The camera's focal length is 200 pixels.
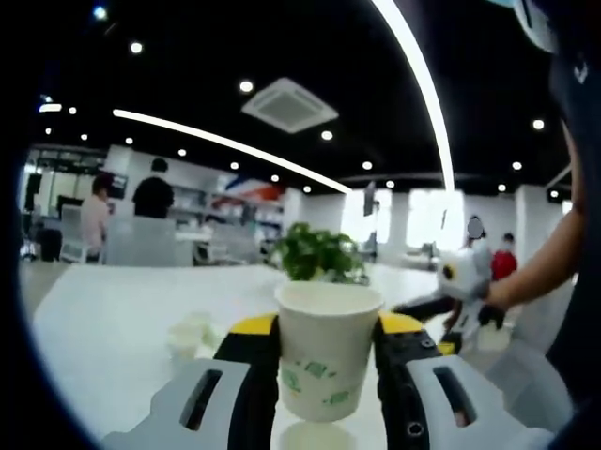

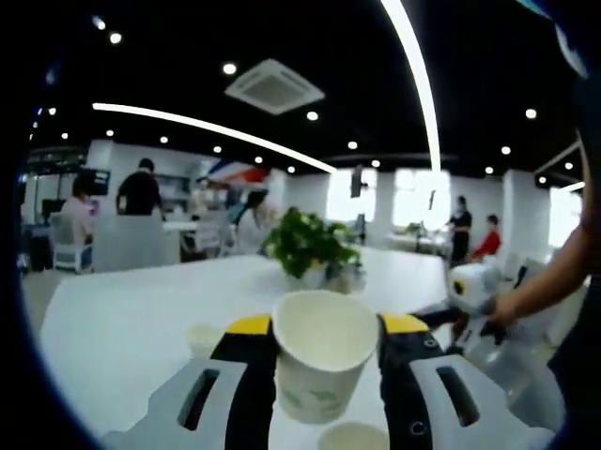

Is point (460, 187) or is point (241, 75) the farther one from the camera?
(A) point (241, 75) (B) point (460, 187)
(B)
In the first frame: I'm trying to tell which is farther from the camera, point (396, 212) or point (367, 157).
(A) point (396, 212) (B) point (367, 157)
(A)
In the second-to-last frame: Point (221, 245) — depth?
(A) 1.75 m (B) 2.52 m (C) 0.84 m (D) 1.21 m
(B)
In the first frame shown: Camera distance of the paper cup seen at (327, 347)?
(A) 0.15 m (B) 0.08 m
(B)
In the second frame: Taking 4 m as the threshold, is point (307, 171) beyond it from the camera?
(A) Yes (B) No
(A)
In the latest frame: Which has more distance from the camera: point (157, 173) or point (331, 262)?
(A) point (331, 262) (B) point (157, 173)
(B)
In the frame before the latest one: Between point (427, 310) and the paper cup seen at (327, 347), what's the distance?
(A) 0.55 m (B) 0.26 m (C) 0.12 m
(B)
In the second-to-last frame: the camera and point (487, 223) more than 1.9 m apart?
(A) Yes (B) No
(A)
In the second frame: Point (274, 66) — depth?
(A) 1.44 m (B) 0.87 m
(A)
